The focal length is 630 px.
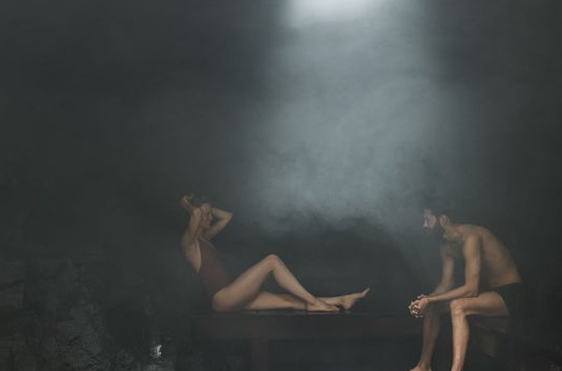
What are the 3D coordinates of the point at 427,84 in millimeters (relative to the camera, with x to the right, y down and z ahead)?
(1534, -1057, 6467)

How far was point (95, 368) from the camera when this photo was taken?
418cm

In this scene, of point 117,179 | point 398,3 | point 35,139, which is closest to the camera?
point 398,3

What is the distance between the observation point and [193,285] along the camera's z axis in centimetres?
650

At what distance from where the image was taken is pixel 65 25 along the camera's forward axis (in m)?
4.90

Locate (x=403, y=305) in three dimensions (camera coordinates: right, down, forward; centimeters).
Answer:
(144, 141, 731)

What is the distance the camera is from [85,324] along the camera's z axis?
4.33m

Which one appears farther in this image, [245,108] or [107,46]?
[245,108]

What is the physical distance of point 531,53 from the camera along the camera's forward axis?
535 centimetres

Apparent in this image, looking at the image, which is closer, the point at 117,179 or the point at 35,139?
the point at 35,139

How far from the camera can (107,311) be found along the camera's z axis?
4.78 m

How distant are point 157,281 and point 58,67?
215cm

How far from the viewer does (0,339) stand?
11.9 ft

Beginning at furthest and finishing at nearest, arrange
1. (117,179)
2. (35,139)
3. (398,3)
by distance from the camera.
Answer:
(117,179)
(35,139)
(398,3)

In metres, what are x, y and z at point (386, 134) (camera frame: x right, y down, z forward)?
(1.20, -0.58, 7.07)

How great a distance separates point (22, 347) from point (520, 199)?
189 inches

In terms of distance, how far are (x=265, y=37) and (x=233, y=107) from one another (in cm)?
159

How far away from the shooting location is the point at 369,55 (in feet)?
20.0

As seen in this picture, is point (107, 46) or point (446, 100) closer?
point (107, 46)

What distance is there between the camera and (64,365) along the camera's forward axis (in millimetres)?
4041

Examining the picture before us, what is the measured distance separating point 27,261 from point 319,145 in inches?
146

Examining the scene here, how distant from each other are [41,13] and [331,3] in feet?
7.09

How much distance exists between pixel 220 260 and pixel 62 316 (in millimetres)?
2258
